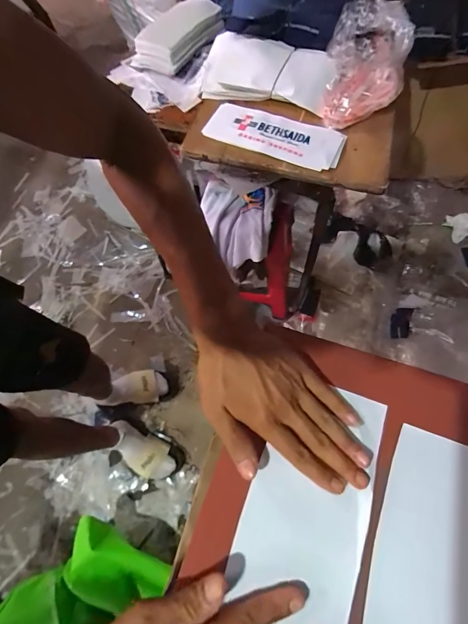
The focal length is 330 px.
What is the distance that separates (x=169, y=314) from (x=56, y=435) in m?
0.584

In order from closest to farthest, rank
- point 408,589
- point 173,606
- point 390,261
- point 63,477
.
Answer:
point 173,606 → point 408,589 → point 63,477 → point 390,261

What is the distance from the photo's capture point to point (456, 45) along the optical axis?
910 mm

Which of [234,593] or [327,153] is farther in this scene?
[327,153]

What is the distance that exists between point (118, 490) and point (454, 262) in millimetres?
1457

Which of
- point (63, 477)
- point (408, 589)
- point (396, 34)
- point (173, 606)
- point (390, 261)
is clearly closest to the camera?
point (173, 606)

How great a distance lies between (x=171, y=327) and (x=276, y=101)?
2.810 feet

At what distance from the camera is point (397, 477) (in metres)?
0.336

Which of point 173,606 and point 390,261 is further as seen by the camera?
point 390,261

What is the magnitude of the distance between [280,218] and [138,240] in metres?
0.728

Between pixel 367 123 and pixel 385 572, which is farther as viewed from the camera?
pixel 367 123

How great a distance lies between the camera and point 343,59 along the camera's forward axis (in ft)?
1.769

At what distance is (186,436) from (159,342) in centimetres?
35.2

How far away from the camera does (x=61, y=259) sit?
144.4 centimetres

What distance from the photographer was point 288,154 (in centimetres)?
60.4

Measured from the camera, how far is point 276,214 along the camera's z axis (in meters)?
1.000

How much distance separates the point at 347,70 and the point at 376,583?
725mm

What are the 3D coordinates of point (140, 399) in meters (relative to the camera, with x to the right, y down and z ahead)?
(-0.312, 0.288, 1.124)

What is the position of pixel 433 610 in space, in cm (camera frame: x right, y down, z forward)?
(17.6, 26.1, 29.3)

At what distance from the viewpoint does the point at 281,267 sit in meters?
1.236

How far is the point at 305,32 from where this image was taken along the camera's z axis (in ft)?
2.381

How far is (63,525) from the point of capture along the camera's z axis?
1.041 m

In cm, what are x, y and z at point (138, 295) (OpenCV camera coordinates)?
(-38.7, -7.5, 135.0)
